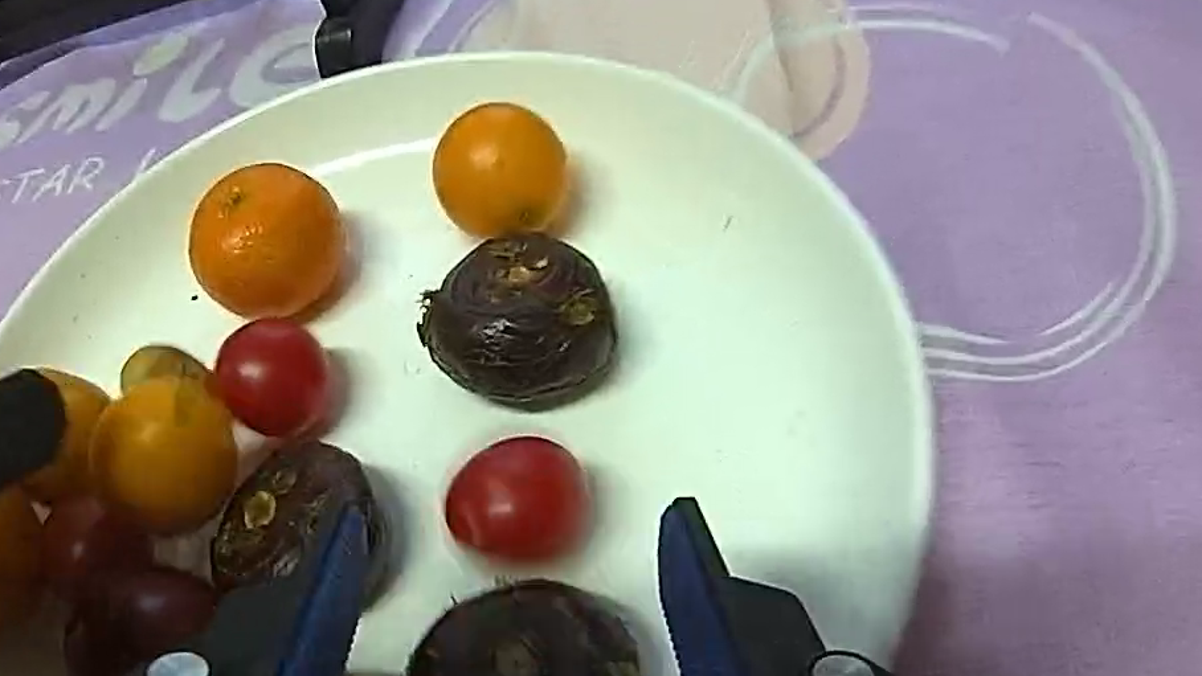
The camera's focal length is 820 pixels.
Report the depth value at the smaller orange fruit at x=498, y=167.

21.1 centimeters

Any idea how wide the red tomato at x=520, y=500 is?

2.9 centimeters

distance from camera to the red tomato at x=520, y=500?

15.8 centimeters

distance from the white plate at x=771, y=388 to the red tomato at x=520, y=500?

6.5 centimeters

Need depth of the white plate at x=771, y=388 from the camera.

18.1 centimeters

